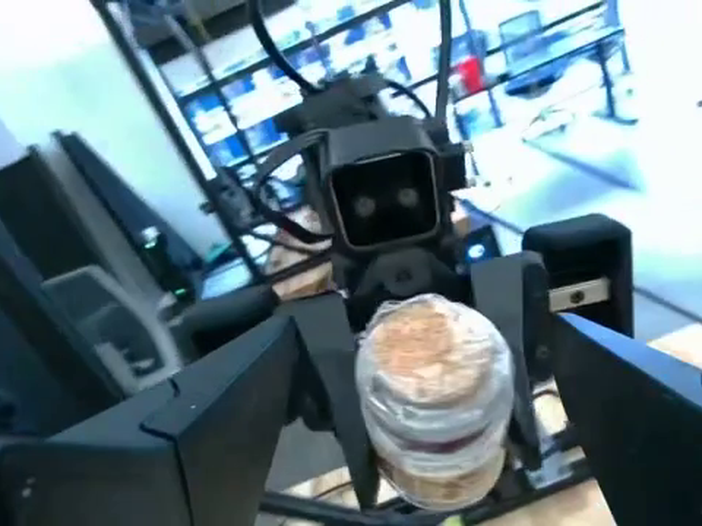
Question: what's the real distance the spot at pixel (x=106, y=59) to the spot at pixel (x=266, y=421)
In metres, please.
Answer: 3.67 meters

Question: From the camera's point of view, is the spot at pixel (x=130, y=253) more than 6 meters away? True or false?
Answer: false

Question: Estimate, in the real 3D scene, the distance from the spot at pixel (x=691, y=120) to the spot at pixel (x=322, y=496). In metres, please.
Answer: 3.17 meters

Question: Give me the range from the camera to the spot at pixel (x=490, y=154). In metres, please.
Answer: 3.58 meters

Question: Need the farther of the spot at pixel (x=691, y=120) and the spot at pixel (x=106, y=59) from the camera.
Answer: the spot at pixel (x=106, y=59)

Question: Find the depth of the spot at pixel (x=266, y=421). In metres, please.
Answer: 0.09 meters

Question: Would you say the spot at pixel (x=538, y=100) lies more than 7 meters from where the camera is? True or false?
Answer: false

